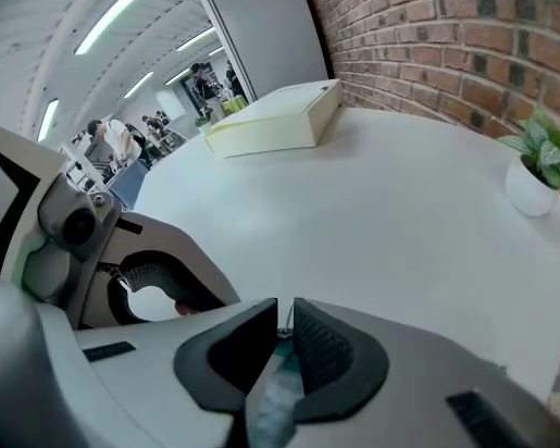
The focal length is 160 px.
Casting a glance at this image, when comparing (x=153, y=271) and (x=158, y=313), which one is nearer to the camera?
(x=153, y=271)

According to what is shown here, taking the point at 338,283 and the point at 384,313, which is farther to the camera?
the point at 338,283

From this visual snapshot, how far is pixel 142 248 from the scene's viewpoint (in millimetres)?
84

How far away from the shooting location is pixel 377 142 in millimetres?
198

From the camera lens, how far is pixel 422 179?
0.448 ft

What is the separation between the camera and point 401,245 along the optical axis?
11.1cm

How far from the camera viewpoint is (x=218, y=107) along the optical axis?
127.00 inches

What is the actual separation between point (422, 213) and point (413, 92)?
514 millimetres

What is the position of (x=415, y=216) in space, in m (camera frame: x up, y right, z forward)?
(0.005, 0.119, 0.118)

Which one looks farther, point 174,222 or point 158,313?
point 174,222

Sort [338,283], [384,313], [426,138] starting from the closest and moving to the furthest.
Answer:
[384,313]
[338,283]
[426,138]

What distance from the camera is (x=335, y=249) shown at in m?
0.131

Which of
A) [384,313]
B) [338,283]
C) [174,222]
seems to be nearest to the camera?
[384,313]

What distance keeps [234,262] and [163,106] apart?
613.5cm

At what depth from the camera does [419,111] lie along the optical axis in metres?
0.339

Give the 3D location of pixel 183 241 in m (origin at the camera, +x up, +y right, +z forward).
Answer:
(-0.013, -0.067, 0.105)

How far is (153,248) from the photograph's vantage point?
8.9 centimetres

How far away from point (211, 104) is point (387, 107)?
4116mm

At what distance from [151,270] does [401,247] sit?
0.183 metres

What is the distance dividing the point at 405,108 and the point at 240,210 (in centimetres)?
62.7

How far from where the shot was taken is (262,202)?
20.1 cm

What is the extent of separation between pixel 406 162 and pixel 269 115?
20.9 centimetres

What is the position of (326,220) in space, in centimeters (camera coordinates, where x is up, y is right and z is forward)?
(0.3, 4.4, 15.2)
